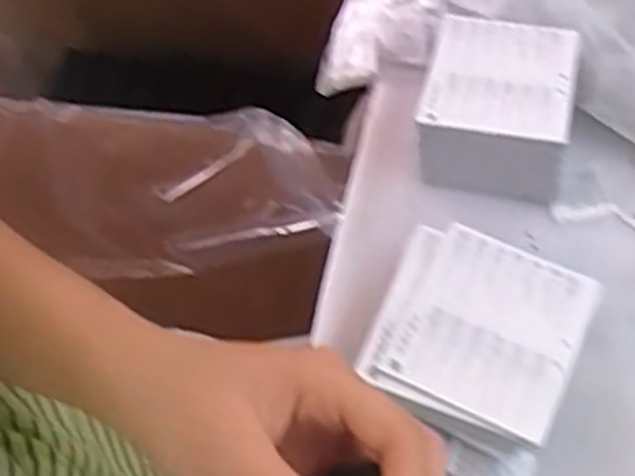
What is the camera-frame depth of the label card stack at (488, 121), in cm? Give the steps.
Opposite edges: (511, 22), (480, 193)
True size across the line of sight ≈ 11.3 cm
Size in the image = √((511 - 480)² + (193 - 22)²) = 174 px
Focal length ≈ 850 px
Distance from the camera = focal length · true size / size in the image = 850 · 11.3 / 174 = 55.2 cm
